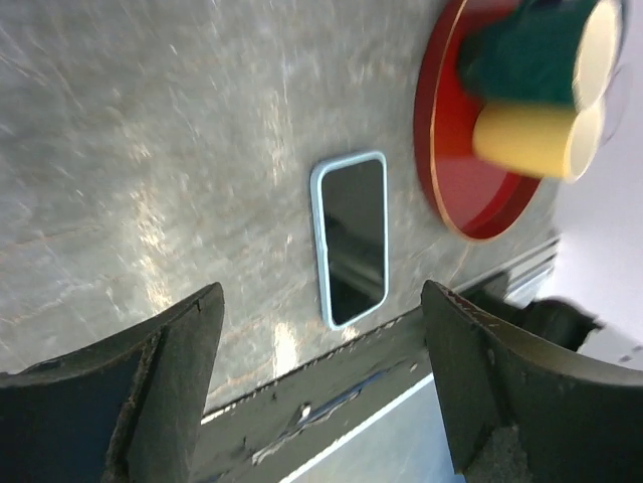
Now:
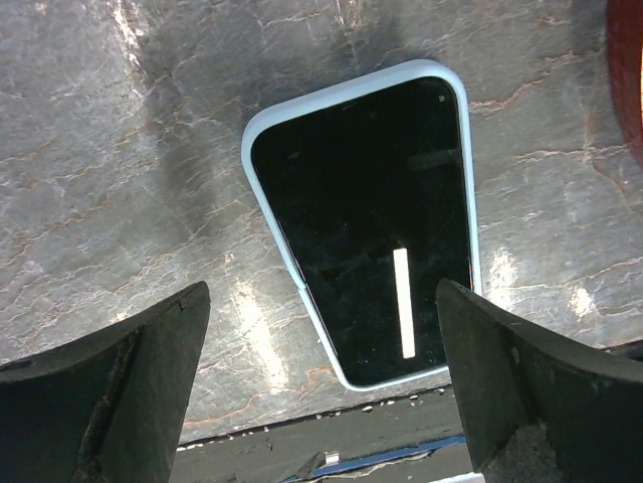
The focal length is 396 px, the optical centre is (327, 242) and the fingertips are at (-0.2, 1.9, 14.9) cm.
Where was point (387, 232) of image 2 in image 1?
[360, 227]
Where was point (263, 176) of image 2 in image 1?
[323, 192]
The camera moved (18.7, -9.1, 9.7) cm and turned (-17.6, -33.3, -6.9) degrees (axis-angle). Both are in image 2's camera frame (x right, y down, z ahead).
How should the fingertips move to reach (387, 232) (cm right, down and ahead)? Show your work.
Same point in image 1: (360, 227)
Lens distortion: small
Corrected for the turn = (360, 227) rotated by (17.6, 33.3, 6.9) degrees = (664, 97)
Parallax in x = 664 - 387 = 277 px
Pixels from centre = 664 - 327 = 337 px
Depth = (focal length * move right - pixels from centre * move ahead) / parallax = (396 * 18.7 - 337 * 9.7) / 277 = (7405.2 - 3268.9) / 277 = 4136.3 / 277 = 14.9 cm
Right of the camera = (x - centre x) * depth / focal length = (387 - 327) * 14.9 / 396 = 2.3 cm
Down from the camera = (y - centre y) * depth / focal length = (232 - 242) * 14.9 / 396 = -0.4 cm
From the fingertips = (right, down, depth) - fingertips = (2.3, -0.4, 14.9) - (-0.2, 1.9, 14.9) = (2.5, -2.3, 0.0) cm
Between the fingers? no
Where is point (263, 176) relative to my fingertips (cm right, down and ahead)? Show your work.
Same point in image 1: (323, 192)
Lens distortion: small
Corrected for the turn = (323, 192) rotated by (17.6, 33.3, 6.9) degrees = (616, 47)
Parallax in x = 616 - 263 = 353 px
Pixels from centre = 616 - 327 = 289 px
Depth = (focal length * move right - pixels from centre * move ahead) / parallax = (396 * 18.7 - 289 * 9.7) / 353 = (7405.2 - 2803.3) / 353 = 4601.9 / 353 = 13.0 cm
Right of the camera = (x - centre x) * depth / focal length = (263 - 327) * 13.0 / 396 = -2.1 cm
Down from the camera = (y - centre y) * depth / focal length = (176 - 242) * 13.0 / 396 = -2.2 cm
From the fingertips = (right, down, depth) - fingertips = (-2.1, -2.2, 13.0) - (-0.2, 1.9, 14.9) = (-1.9, -4.1, -1.9) cm
Between the fingers? no
